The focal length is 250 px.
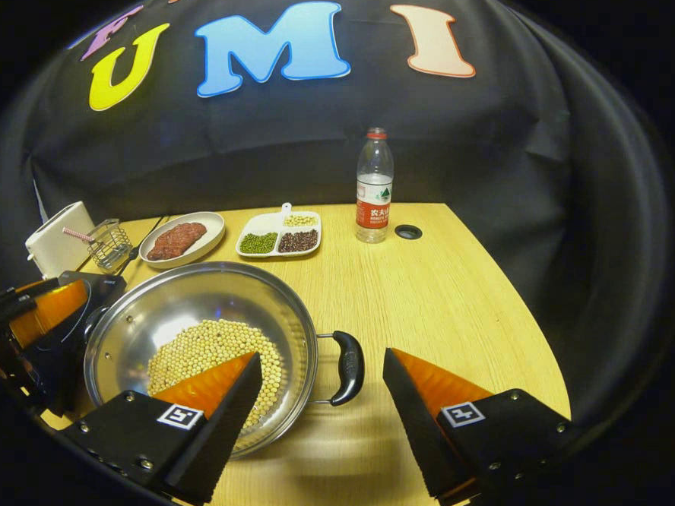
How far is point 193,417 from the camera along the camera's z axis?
5.9 cm

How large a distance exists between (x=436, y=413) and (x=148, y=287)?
1.145 feet

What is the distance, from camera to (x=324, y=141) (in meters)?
0.48

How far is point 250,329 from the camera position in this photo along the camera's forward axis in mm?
271

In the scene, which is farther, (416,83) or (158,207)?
(158,207)

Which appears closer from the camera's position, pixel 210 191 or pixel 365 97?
pixel 365 97

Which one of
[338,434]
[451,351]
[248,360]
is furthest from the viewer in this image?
[451,351]

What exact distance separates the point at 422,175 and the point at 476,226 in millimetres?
231

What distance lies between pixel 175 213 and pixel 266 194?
295 mm

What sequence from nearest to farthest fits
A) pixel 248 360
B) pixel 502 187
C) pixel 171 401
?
pixel 171 401 < pixel 248 360 < pixel 502 187

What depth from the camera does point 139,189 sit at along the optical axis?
1.724 ft

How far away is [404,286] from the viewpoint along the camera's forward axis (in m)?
0.35

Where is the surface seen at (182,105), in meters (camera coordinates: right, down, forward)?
(-0.356, -0.402, 0.388)

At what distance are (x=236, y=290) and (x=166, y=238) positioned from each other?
30.5 cm

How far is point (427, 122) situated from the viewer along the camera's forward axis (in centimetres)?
44.4

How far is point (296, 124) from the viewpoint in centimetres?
45.5

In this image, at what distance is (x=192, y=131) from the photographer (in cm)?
43.9

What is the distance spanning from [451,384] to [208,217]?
58.7 cm

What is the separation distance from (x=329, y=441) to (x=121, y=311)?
0.30 m

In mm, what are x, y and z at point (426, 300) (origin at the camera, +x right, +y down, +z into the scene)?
(125, 74, 322)

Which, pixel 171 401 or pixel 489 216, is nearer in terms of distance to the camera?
pixel 171 401

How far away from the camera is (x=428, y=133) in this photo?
18.14 inches

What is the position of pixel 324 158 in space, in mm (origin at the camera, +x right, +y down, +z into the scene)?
(-25, -240, 510)
